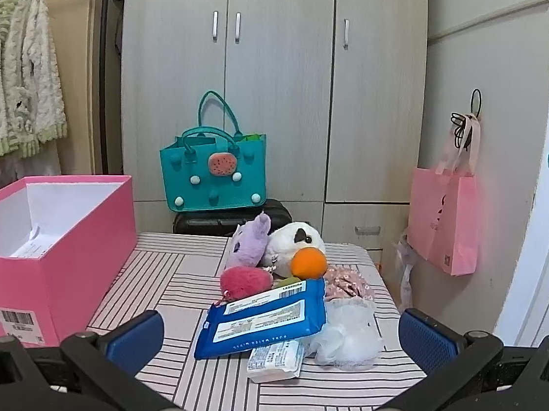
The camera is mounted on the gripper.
In a re-render with exponential distance fog, which would show weaker contrast, the blue wipes pack located at <286, 313> or the teal handbag located at <212, 167>?
The teal handbag
Under the rule 'ignore the blue wipes pack located at <286, 313> unless it is the nearer of it and the wardrobe located at <289, 3> to the lens', is the blue wipes pack located at <286, 313> ignored?
No
If you cut the picture in two and binned the half with the part of the pink box located at <57, 271>, which half, right or left, did you bin?
Left
